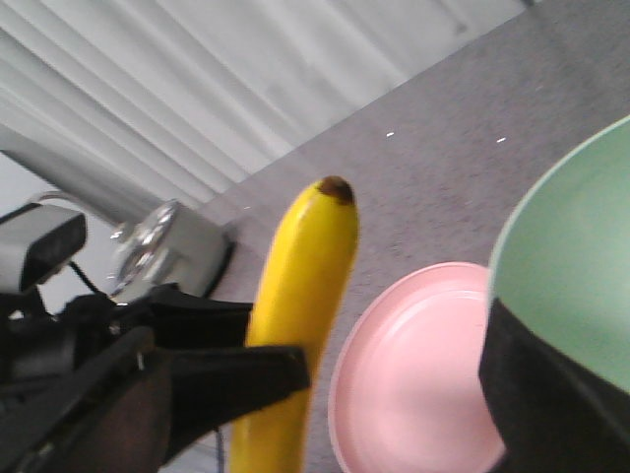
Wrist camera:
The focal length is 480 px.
Query: so is the plate located at 408,411 left of the tool tip or what
Reply YES or NO.
Result: NO
Query: How far does the banana lie from the point of view of this shot? A rough figure will do. Spell it out.
Result: eighteen centimetres
Query: How much up or down, in gripper terms, separates the jaws' aim from the plate located at 408,411? A rough figure will do. Spell it out.
Result: twenty-one centimetres down
Query: what's the forward distance to the plate located at 408,411 from the fingertips along the gripper's pointing direction
A rough figure will do. Spell it out.
Result: twenty-two centimetres
Query: In this image, is the green bowl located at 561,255 less than 50 centimetres from the tips of the fingers? Reply YES or NO.
Result: YES
